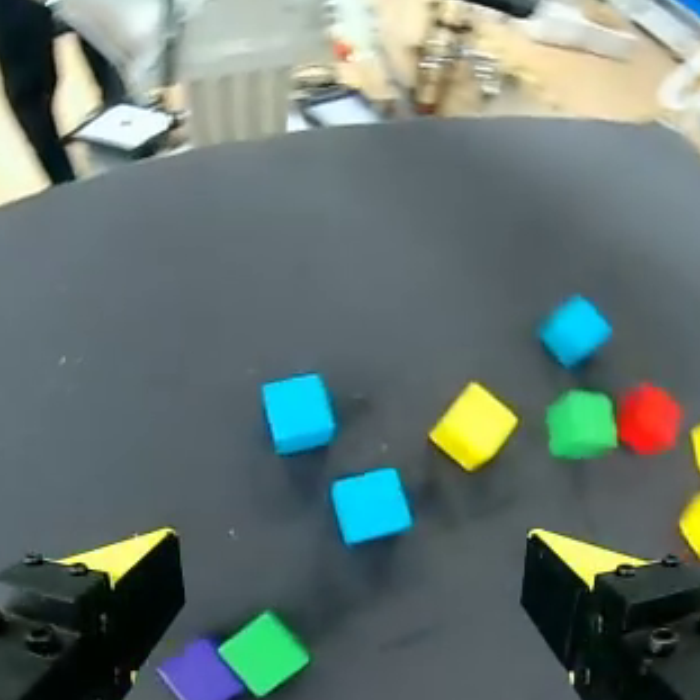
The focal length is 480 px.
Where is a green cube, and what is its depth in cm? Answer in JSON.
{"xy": [262, 651], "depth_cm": 18.2}
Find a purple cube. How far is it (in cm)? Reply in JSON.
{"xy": [203, 680], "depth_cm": 17.0}
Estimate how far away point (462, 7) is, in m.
1.377
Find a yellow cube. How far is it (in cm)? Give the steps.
Pixel: (478, 422)
Endpoints: (451, 458), (496, 402)
Size in the image = √((496 − 451)² + (458 − 402)²) = 72 px
Physical size ≈ 3.9 cm
Distance from the camera = focal length × physical size ÷ size in the image = 480 × 3.9 ÷ 72 = 26.0 cm
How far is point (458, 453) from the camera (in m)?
0.257
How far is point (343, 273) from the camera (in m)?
0.310
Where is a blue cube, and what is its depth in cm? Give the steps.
Pixel: (298, 404)
Endpoints: (267, 422), (328, 406)
Size in the image = √((328 − 267)² + (422 − 406)²) = 63 px
Physical size ≈ 3.1 cm
Distance from the camera = focal length × physical size ÷ size in the image = 480 × 3.1 ÷ 63 = 23.6 cm
